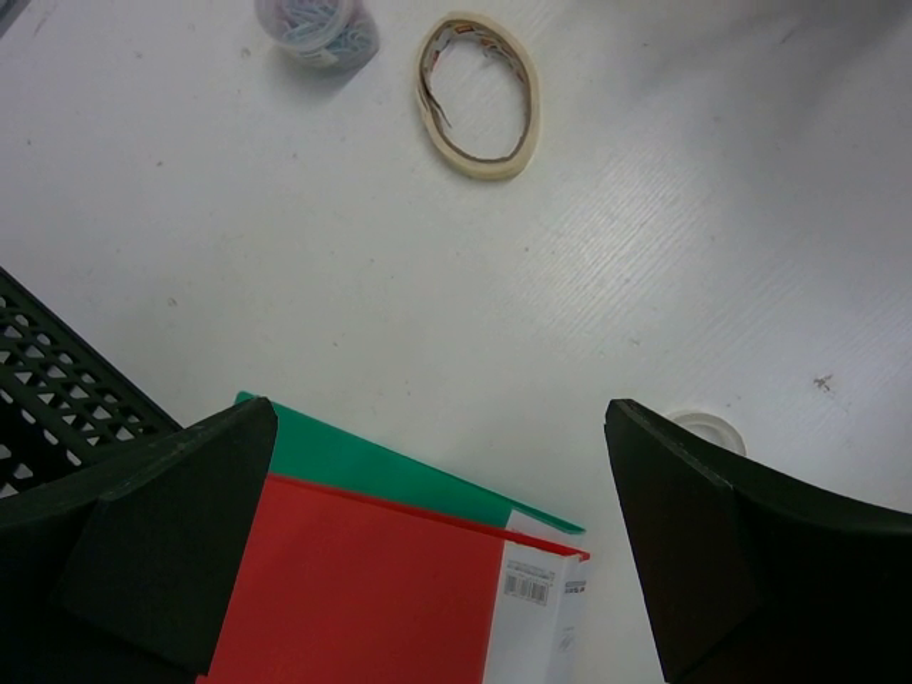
What about the green folder, within 10 centimeters of the jaw tips?
=> No.
What is the forward (approach-axis) distance from the jaw tips to the tape roll @ <460, 24>? A rough figure will do.
=> 30 centimeters.
